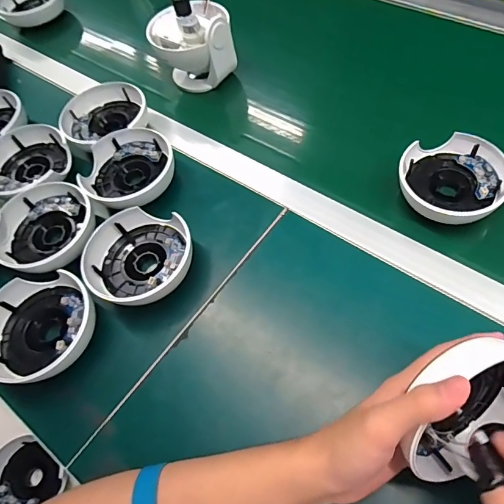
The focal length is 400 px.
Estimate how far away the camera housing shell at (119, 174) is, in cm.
51.5
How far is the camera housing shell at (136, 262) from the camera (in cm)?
44.8
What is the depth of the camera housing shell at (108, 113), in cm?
57.0
